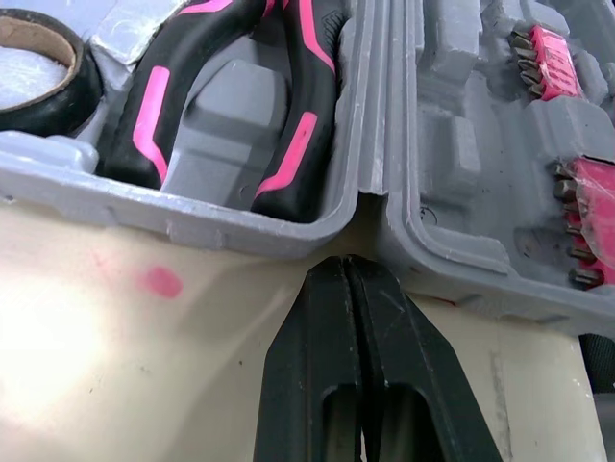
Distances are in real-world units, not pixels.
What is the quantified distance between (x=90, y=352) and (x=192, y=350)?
0.021 metres

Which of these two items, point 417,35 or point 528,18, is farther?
point 528,18

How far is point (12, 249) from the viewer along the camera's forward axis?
3.23 inches

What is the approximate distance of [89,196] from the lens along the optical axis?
0.075 metres

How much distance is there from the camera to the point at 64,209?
83mm

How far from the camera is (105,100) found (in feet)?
0.326

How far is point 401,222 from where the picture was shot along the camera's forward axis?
0.086 metres

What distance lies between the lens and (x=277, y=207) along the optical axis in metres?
0.084

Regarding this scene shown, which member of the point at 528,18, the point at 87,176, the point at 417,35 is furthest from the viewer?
the point at 528,18

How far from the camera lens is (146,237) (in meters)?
0.092

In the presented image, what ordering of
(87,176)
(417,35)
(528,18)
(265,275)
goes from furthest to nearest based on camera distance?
1. (528,18)
2. (417,35)
3. (265,275)
4. (87,176)

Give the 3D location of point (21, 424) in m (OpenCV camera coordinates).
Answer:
(-0.054, 0.035, 0.070)

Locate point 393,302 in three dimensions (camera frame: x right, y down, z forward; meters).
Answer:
(0.016, 0.013, 0.071)

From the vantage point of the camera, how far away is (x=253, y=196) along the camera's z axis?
0.101m

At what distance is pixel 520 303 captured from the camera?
0.093 meters

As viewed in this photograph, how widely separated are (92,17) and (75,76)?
0.032m

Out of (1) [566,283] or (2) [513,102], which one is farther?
(2) [513,102]

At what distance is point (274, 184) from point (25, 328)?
0.060 metres

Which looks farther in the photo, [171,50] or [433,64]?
[433,64]

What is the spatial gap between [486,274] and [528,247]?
0.125 feet

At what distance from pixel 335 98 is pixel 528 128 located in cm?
7.6

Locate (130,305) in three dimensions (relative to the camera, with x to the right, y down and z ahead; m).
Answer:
(-0.041, 0.016, 0.085)
